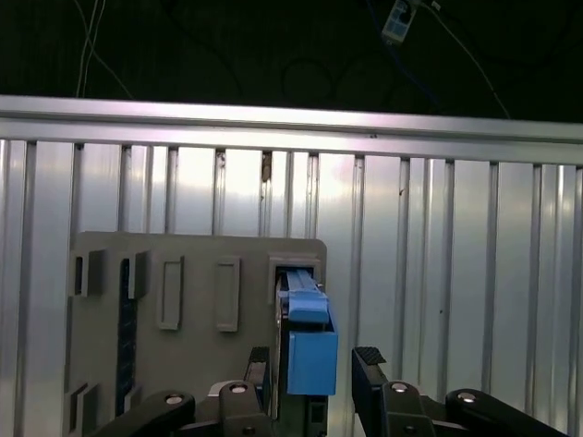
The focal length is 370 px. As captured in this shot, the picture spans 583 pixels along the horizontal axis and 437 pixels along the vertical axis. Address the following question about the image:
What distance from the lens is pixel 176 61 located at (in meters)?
1.145

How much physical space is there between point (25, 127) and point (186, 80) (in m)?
0.917

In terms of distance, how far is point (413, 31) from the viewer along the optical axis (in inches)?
45.84

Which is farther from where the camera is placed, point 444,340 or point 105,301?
point 444,340

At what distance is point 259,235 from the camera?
0.313 m

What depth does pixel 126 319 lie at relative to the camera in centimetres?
28.2

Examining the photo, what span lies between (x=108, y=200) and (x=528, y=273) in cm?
37.1

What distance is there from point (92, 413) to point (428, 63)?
1.246m

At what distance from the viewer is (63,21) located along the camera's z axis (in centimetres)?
114.3

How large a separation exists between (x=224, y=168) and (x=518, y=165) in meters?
0.259

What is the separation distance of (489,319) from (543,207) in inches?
4.36

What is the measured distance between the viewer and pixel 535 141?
0.323 meters

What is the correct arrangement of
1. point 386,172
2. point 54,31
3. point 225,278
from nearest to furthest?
point 225,278 < point 386,172 < point 54,31

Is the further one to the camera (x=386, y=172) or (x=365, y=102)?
(x=365, y=102)

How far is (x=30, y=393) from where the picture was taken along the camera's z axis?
30.3 centimetres

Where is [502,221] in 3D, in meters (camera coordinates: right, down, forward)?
(0.186, 0.003, 0.323)

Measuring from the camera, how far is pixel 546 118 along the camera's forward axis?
119.2cm

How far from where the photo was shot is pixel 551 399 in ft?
1.054

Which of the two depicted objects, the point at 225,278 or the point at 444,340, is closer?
the point at 225,278

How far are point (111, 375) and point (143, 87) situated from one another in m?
1.053

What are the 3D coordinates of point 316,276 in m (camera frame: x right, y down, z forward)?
(0.020, 0.047, 0.294)

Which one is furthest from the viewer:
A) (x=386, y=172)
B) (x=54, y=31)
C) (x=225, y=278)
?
(x=54, y=31)

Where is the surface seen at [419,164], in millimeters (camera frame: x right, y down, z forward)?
(112, -47, 320)
